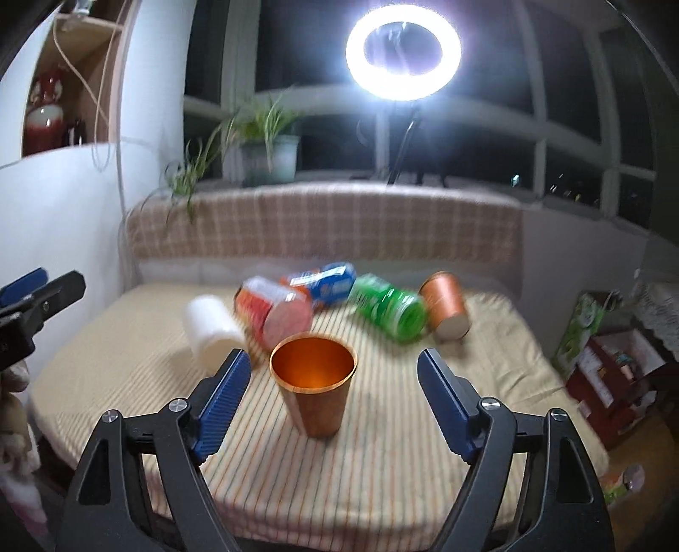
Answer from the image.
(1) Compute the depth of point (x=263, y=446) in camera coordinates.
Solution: Roughly 8.1 in.
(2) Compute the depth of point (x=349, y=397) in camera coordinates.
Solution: Roughly 10.6 in.
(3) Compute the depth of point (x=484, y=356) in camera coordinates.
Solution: Roughly 12.0 in.
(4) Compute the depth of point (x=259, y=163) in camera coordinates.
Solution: Roughly 21.0 in.
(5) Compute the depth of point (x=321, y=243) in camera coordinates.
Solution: Roughly 19.5 in.
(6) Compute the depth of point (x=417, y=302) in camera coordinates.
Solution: Roughly 13.2 in.
